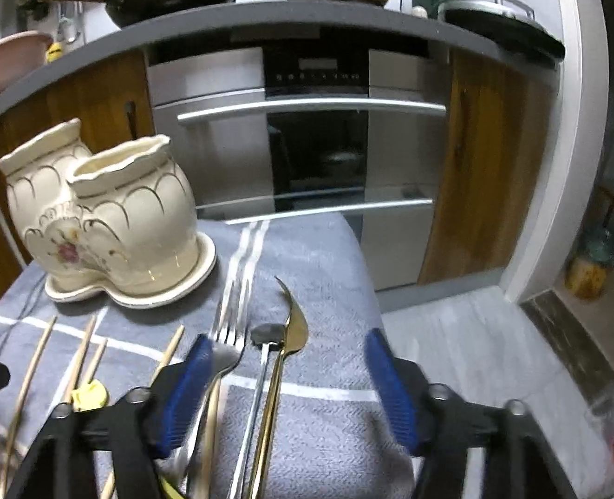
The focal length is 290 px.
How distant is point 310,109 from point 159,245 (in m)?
0.37

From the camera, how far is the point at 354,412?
0.439 ft

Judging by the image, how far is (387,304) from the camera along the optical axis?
2.698ft

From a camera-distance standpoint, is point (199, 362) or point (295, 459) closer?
point (199, 362)

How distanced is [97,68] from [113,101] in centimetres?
7.6

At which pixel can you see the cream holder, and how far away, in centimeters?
(113, 218), 14.1 centimeters

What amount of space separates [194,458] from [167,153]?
183mm

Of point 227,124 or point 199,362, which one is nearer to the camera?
point 199,362

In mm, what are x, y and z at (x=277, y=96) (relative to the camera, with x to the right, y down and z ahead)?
(-48, -267, 445)

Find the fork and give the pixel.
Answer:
[223, 357]

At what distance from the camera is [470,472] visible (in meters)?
0.44

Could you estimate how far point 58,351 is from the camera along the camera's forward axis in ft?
0.51

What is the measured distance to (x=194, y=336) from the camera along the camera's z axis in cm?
18.0

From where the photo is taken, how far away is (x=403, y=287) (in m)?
0.79

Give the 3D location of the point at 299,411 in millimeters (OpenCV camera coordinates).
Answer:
(-3, 86, 136)

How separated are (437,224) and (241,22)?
0.63 meters

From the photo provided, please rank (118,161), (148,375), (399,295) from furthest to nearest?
1. (399,295)
2. (118,161)
3. (148,375)

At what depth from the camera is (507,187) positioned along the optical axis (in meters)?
0.67

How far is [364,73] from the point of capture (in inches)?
17.70
